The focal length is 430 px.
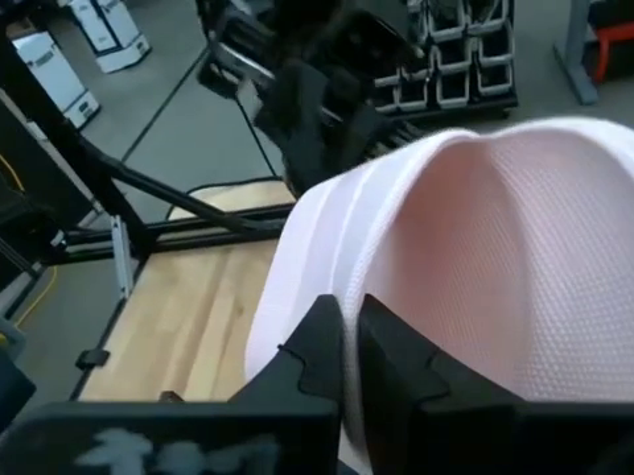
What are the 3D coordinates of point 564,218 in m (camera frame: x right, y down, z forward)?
(0.080, -0.006, 0.141)

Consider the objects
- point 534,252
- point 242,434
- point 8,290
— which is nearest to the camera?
point 242,434

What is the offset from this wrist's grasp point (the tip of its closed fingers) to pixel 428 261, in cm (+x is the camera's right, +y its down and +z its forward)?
(3.5, -1.0, 5.2)

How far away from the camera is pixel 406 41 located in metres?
0.30

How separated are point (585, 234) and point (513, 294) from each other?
0.03 m

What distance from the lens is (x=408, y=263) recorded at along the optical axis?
157 mm

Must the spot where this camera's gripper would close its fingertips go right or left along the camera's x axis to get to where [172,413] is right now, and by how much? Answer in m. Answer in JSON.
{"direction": "left", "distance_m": 0.019}

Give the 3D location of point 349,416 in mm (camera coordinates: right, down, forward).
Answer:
(7, 39, 92)

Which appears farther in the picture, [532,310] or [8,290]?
[8,290]

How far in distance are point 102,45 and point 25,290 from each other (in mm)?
3465

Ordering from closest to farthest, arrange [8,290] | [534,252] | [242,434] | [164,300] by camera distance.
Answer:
[242,434]
[534,252]
[164,300]
[8,290]

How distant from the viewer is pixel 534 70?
102.07 inches

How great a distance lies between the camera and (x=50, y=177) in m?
2.60

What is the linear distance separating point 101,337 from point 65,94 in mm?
3944

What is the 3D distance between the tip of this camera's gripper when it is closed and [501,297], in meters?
0.08

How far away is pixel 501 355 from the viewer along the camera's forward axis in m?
0.15

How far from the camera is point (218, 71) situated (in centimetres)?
30.0

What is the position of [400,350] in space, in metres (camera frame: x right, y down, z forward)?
(0.014, 0.019, 0.074)

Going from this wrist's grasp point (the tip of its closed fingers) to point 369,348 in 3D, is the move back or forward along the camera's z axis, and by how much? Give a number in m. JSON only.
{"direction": "back", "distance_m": 0.027}

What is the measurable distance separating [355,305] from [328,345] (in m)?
0.02

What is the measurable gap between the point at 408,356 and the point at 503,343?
9.9 cm

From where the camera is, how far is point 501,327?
15.5 cm

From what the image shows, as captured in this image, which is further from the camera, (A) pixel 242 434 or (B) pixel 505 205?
(B) pixel 505 205

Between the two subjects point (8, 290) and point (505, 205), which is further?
point (8, 290)

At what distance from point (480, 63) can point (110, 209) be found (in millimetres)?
2248

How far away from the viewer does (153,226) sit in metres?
0.89

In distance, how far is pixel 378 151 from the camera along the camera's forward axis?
319mm
